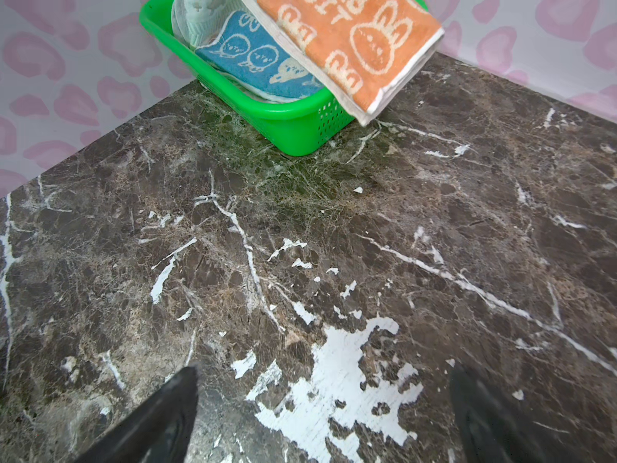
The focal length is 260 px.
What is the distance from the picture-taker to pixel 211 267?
0.292 m

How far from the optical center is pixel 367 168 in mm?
326

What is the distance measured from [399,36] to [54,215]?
0.456 m

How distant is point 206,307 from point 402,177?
26.0cm

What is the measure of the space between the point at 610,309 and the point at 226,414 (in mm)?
347

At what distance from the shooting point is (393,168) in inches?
12.59

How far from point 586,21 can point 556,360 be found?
381mm

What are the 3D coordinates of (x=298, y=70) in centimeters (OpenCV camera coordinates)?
(-1.3, -21.7, 37.5)

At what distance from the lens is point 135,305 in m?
0.285

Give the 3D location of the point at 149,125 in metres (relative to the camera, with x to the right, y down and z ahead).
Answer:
(-0.250, -0.158, 0.426)

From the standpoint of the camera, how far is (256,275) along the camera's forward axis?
0.280m

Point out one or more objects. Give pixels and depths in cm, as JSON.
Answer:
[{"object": "folded blue towel", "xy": [251, 56], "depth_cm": 40.1}, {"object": "green basket", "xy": [275, 120], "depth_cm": 25.8}, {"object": "marble table", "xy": [355, 240], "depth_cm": 28.2}]

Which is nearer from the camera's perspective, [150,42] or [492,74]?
[492,74]

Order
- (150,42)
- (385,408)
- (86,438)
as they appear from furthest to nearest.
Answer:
1. (150,42)
2. (86,438)
3. (385,408)

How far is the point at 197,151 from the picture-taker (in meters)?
0.383

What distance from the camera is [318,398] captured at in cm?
21.9

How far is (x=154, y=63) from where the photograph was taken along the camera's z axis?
48.1 centimetres

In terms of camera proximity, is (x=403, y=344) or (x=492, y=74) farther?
(x=492, y=74)
